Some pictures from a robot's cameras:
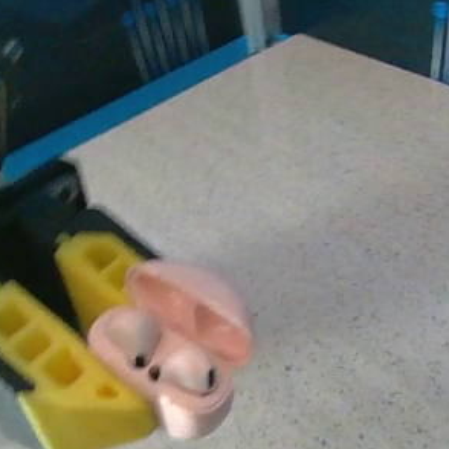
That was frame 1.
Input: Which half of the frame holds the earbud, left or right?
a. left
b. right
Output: a.
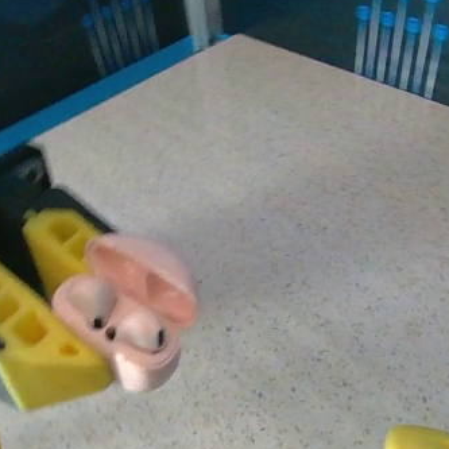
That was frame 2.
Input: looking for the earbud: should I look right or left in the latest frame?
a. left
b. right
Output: a.
